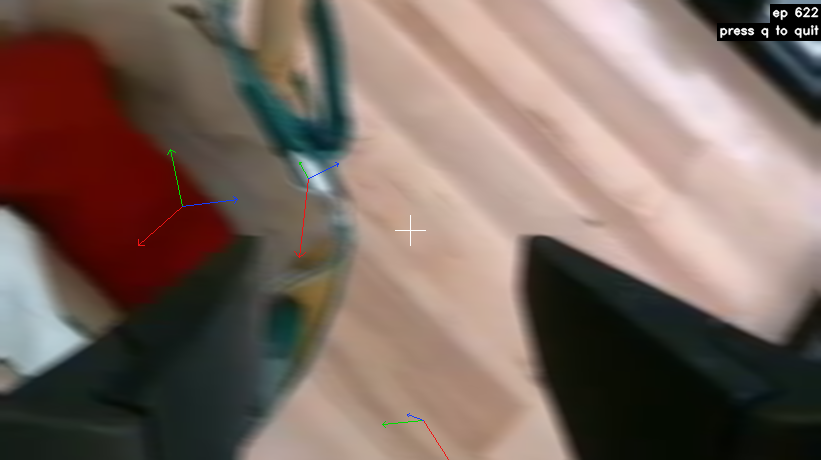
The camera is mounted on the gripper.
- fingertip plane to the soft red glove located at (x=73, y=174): 6.1 inches
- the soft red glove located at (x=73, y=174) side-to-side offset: 4.6 inches to the left
